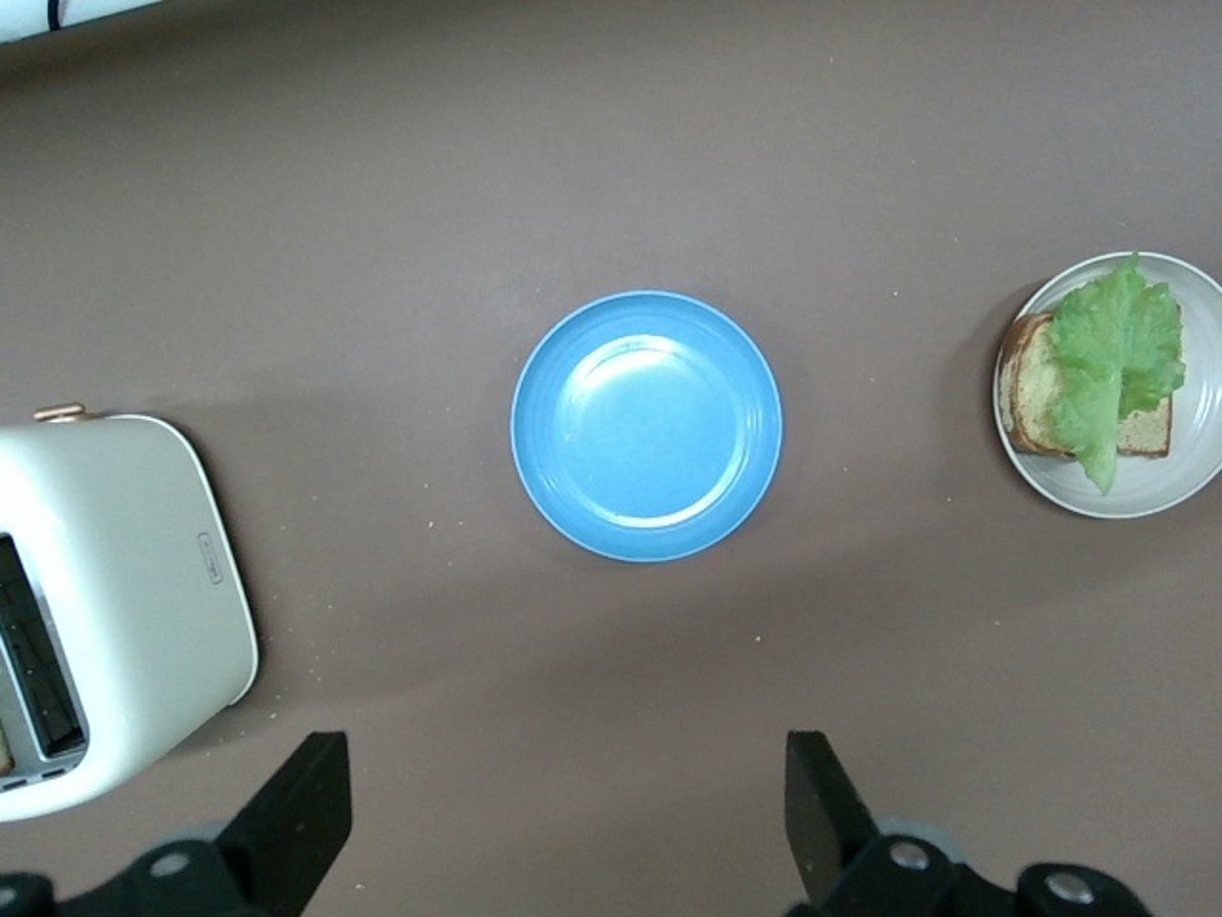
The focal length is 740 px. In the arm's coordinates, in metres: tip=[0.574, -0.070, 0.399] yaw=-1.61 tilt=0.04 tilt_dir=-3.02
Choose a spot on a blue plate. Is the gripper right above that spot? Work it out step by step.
Blue plate: at (646, 402)
Where the gripper would land: (600, 484)
Error right in the image ≈ 0.036 m
Error up in the image ≈ 0.061 m
Image right, in the arm's axes = (cos(yaw), sin(yaw)) = (cos(-1.61), sin(-1.61)) = (-0.039, -0.999)
Image up, in the arm's axes = (-sin(yaw), cos(yaw)) = (0.999, -0.039)
Move = error right × image right + error up × image up = 0.036 × (-0.039, -0.999) + 0.061 × (0.999, -0.039) = (0.060, -0.038) m
Target = tip + move = (0.574, -0.070) + (0.060, -0.038) = (0.634, -0.108) m
Length of the move = √(0.060² + (-0.038)²) = 0.071 m
Lined up (within 0.02 m)? 0.071 ≥ 0.02, so no
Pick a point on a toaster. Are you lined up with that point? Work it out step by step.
Toaster: at (128, 644)
Where the gripper would land: (600, 484)
Error right in the image ≈ -0.273 m
Error up in the image ≈ -0.067 m
Image right, in the arm's axes = (cos(yaw), sin(yaw)) = (cos(-1.61), sin(-1.61)) = (-0.039, -0.999)
Image up, in the arm's axes = (-sin(yaw), cos(yaw)) = (0.999, -0.039)
Move = error right × image right + error up × image up = -0.273 × (-0.039, -0.999) + (-0.067) × (0.999, -0.039) = (-0.056, 0.275) m
Target = tip + move = (0.574, -0.070) + (-0.056, 0.275) = (0.518, 0.205) m
Length of the move = √((-0.056)² + 0.275²) = 0.281 m
Lined up (within 0.02 m)? 0.281 ≥ 0.02, so no
